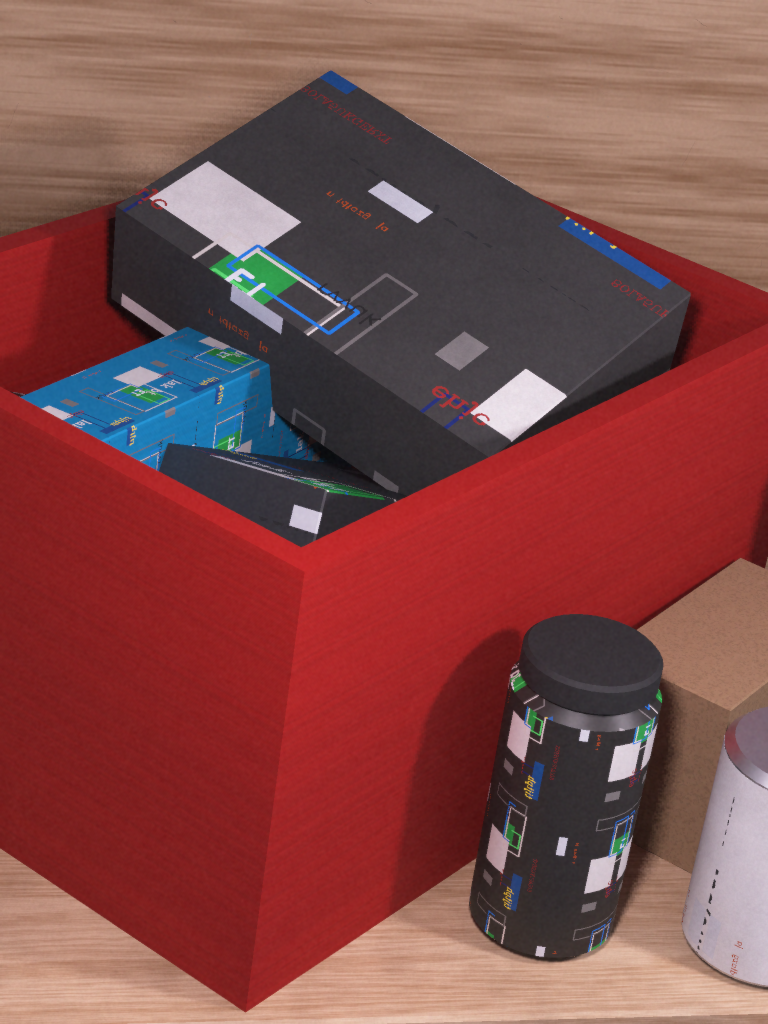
I want to know how far the box at (391, 286) is from the camera.
A: 169.4 cm
B: 117.5 cm
C: 81.5 cm
D: 244.3 cm
B

I want to know how far the jar at (566, 785) is from the camera.
A: 155.1 cm
B: 107.6 cm
B

I want to know how far pixel (232, 427) is from the camera.
A: 116.8 cm
B: 179.3 cm
C: 76.1 cm
A

I want to know how far pixel (712, 889) is from the camera.
A: 202.8 cm
B: 662.9 cm
C: 366.7 cm
D: 112.2 cm
D

I want to know how far pixel (79, 743) is from the camera.
A: 108.6 cm
B: 47.4 cm
C: 71.7 cm
D: 164.4 cm
A

